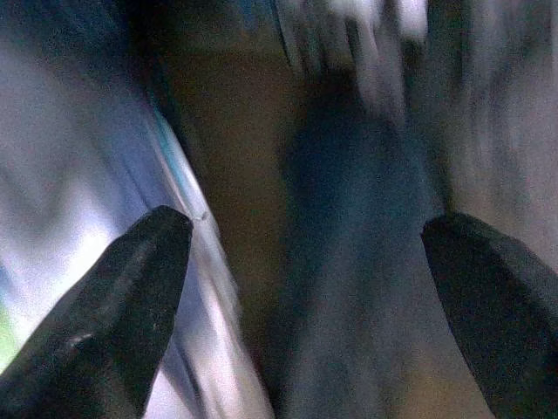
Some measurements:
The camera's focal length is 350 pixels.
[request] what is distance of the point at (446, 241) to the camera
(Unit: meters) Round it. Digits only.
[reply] 0.09
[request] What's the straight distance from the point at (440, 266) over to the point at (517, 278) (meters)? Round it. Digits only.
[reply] 0.03
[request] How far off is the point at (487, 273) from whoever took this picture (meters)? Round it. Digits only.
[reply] 0.07
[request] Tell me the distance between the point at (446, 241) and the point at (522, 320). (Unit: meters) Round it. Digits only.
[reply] 0.03
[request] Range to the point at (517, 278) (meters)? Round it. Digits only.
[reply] 0.07
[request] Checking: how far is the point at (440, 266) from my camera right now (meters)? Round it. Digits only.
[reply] 0.09
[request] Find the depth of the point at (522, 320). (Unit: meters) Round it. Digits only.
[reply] 0.06
